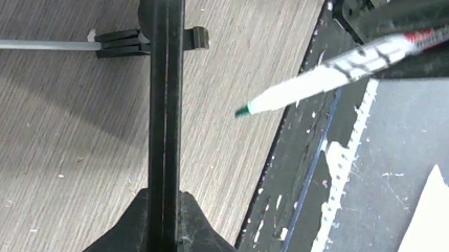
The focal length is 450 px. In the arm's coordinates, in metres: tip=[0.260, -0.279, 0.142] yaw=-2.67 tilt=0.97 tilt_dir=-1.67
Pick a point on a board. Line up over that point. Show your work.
Board: at (166, 48)
Where the gripper would land: (20, 158)
Offset right in the image ≈ -0.039 m (measured parallel to the ground, though from here the point appears right of the landing spot)
Offset up in the image ≈ 0.042 m
Image right, in the arm's axes = (cos(yaw), sin(yaw)) = (cos(-2.67), sin(-2.67)) = (-0.891, -0.454)
Image up, in the arm's axes = (-sin(yaw), cos(yaw)) = (0.454, -0.891)
Move = offset right × image right + offset up × image up = -0.039 × (-0.891, -0.454) + 0.042 × (0.454, -0.891) = (0.054, -0.020) m
Target = tip + move = (0.260, -0.279) + (0.054, -0.020) = (0.314, -0.299) m
Length of the move = √(0.054² + (-0.020)²) = 0.058 m
Already lined up (within 0.02 m)? 0.058 ≥ 0.02, so no
